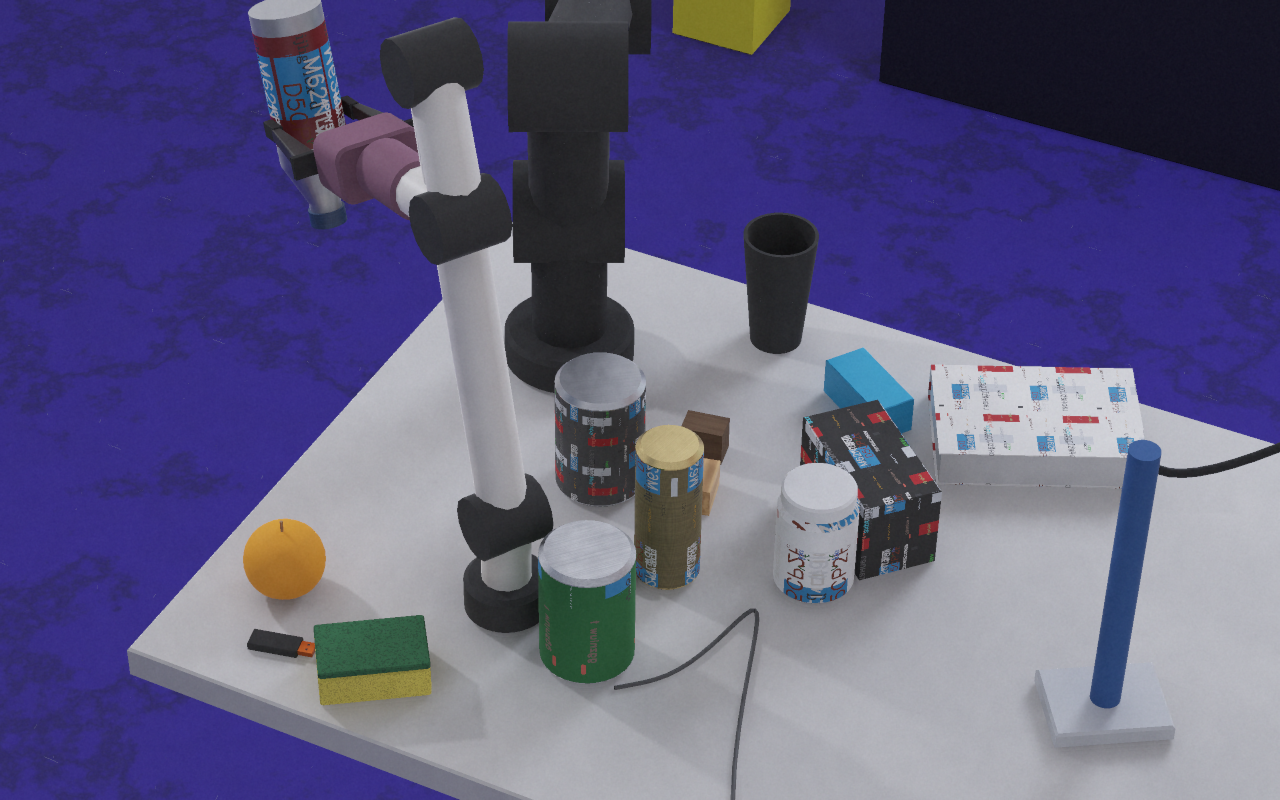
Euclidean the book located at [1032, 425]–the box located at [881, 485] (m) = 0.19
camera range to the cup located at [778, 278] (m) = 2.49
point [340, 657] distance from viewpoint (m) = 2.20
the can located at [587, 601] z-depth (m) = 2.17
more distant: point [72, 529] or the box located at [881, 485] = point [72, 529]
